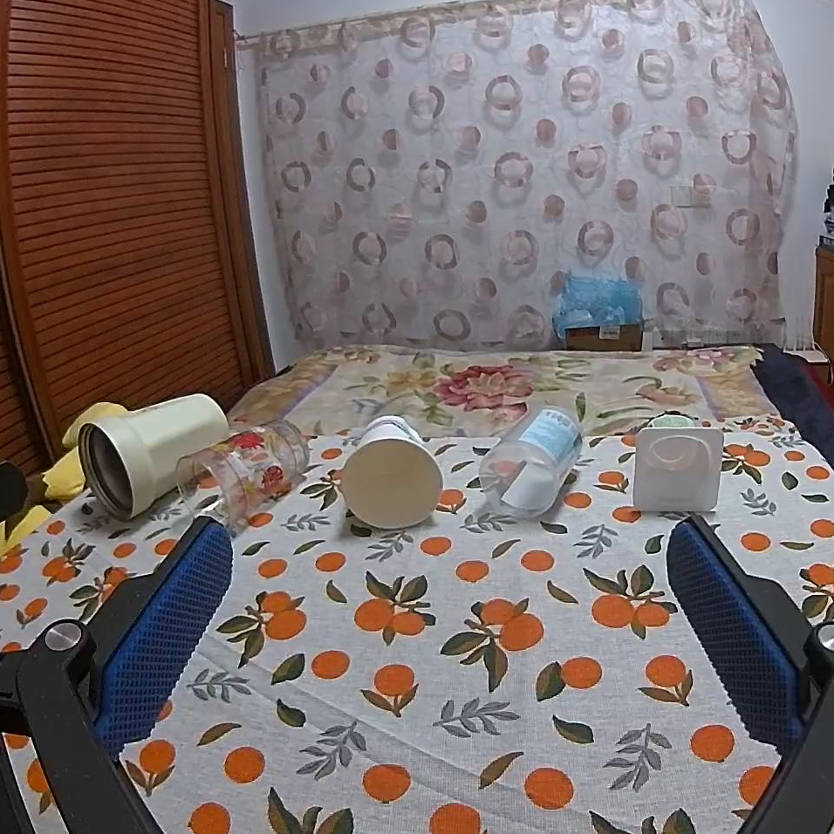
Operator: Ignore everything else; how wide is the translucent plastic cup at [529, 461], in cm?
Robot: Close to 5.4cm.
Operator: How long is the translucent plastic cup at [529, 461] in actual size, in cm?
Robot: It's about 8.8cm long.
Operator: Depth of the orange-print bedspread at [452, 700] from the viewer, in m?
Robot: Looks like 0.226m.
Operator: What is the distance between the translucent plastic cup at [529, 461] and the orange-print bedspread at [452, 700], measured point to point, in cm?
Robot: approx 17.3cm
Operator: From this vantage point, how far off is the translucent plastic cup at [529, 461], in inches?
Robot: 14.1in from the camera.
